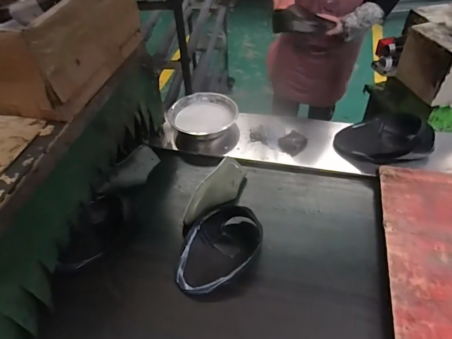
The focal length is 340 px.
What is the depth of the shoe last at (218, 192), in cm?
98.5
